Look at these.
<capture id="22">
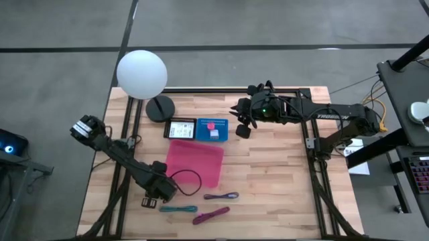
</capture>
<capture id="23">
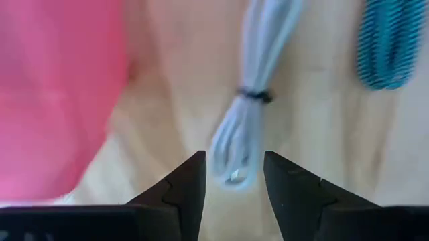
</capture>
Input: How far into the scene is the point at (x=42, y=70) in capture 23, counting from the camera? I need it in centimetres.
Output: Maybe 10.5 cm.
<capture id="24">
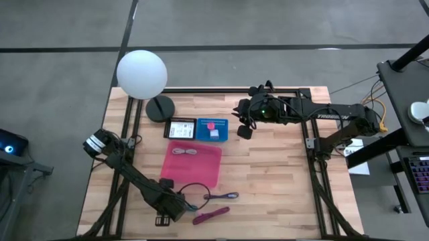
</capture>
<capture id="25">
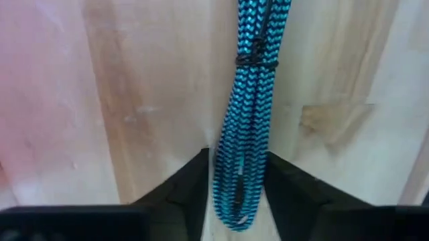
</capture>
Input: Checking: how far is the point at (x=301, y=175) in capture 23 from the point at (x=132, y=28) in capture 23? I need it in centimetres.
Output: Close to 9.6 cm.
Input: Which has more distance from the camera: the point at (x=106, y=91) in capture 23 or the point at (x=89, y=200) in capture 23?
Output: The point at (x=89, y=200) in capture 23, it's more distant.
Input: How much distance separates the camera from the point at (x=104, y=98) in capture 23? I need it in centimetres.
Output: Roughly 11.3 cm from the viewpoint.
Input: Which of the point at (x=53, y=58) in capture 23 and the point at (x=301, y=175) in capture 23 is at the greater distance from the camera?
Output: The point at (x=53, y=58) in capture 23 is deeper.
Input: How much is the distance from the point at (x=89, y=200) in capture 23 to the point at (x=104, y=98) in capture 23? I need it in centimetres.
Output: The distance is about 7.6 cm.
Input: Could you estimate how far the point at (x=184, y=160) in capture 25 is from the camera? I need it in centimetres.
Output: It's 9.6 cm away.
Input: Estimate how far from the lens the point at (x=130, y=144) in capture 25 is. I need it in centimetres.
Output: 8.5 cm.
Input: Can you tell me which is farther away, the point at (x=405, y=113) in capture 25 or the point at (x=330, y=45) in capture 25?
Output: The point at (x=405, y=113) in capture 25 is further.
